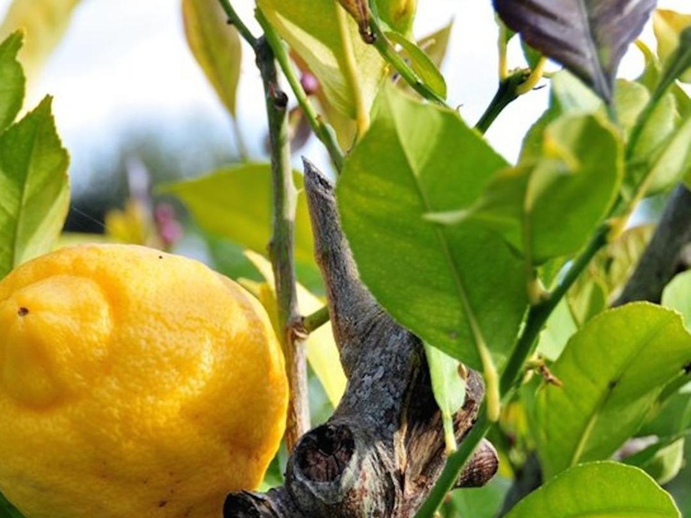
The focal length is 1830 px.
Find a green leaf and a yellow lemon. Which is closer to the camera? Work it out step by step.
Green leaf: pixel (421, 250), depth ≈ 41.5 cm
Yellow lemon: pixel (119, 392), depth ≈ 46.2 cm
Compare the depths: 41.5 < 46.2
Closer to the camera: green leaf
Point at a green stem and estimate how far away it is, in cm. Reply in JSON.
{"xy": [505, 392], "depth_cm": 43.4}
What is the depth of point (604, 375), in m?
0.54
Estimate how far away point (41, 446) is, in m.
0.46
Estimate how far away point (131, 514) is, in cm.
47.6
